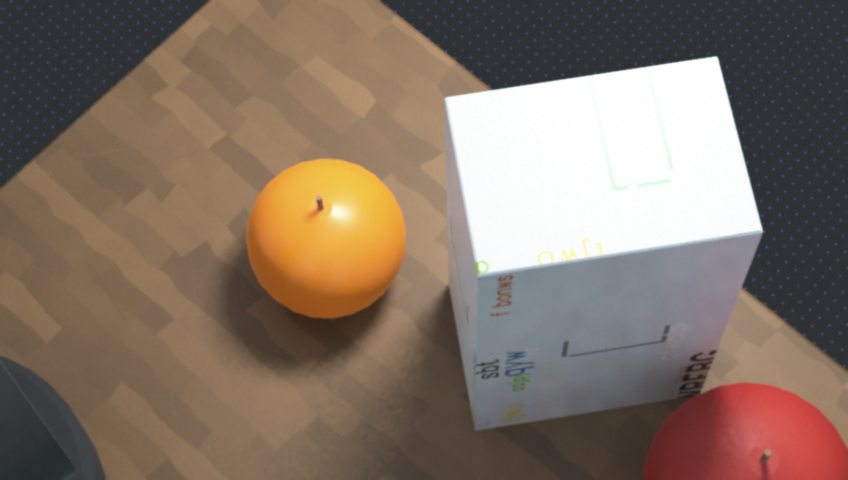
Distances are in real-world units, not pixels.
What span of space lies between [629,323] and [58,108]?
0.925 metres

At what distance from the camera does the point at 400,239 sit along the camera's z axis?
2.316 feet

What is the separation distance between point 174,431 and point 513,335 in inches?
6.80

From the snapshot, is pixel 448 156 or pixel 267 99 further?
pixel 267 99

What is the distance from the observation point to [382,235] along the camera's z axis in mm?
695

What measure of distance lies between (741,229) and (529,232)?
0.069 metres

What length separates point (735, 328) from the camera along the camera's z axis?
2.392 ft

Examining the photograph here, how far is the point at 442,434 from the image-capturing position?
71.3cm

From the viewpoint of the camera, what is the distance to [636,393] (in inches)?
27.62

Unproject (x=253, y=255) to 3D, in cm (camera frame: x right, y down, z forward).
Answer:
(-6.9, 0.6, 70.3)

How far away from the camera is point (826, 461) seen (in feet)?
2.086

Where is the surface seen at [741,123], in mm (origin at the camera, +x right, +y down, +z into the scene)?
(262, -96, 1439)

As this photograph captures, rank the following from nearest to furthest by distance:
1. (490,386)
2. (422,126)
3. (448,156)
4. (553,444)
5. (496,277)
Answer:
(496,277) < (448,156) < (490,386) < (553,444) < (422,126)

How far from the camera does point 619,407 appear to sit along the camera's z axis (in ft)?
2.347

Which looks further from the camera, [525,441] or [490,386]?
[525,441]

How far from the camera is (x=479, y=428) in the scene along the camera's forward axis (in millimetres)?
711

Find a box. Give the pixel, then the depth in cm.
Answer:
(594,239), 56.5 cm

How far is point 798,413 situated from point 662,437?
0.168ft
